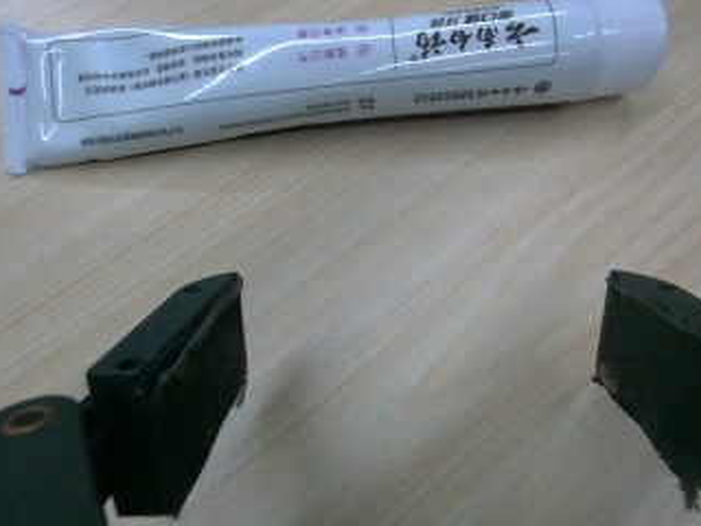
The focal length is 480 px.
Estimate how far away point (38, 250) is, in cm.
13.5
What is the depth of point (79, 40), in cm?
14.4
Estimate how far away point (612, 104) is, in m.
0.154
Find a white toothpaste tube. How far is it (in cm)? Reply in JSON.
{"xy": [112, 93], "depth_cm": 14.2}
